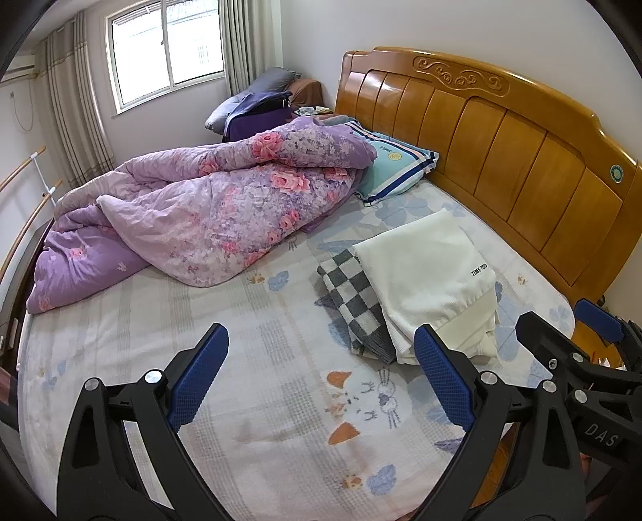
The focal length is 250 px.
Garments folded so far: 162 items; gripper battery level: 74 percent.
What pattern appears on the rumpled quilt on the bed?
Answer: The quilt bears a pattern of pink flowers.
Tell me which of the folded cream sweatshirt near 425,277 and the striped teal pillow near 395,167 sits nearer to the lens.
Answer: folded cream sweatshirt
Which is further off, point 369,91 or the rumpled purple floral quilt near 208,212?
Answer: point 369,91
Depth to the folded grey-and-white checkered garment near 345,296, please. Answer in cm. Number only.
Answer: 57.1
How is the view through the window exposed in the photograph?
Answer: The view through the window is overexposed and appears almost entirely white.
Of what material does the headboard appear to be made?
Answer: Varnished wood
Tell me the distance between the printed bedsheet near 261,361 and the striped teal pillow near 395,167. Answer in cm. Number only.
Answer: 85.9
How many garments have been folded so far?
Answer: A total of 162 items have been folded so far.
